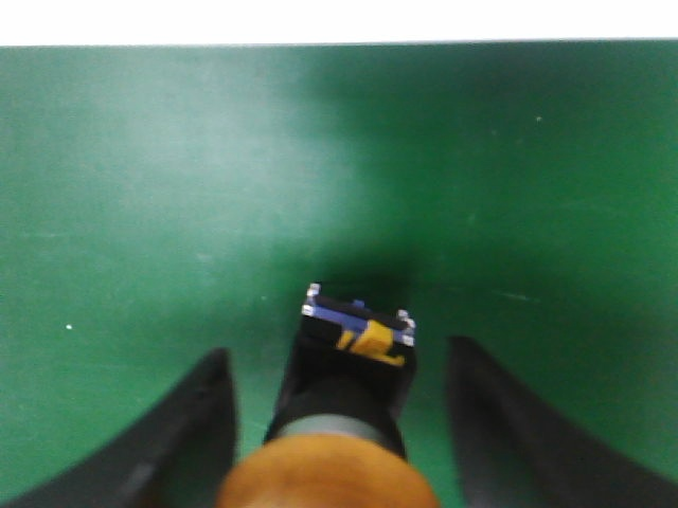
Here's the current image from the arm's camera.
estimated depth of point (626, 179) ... 134 mm
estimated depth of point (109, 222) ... 152 mm
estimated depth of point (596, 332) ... 146 mm
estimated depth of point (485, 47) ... 129 mm
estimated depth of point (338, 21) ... 132 mm
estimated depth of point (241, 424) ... 161 mm
